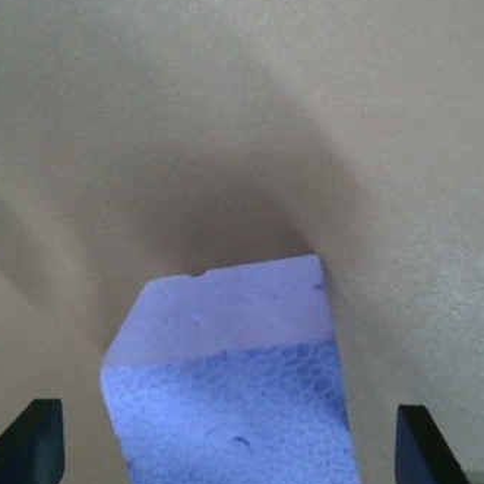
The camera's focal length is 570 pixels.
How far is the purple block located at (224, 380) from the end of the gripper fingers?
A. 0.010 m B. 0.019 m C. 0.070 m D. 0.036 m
D.
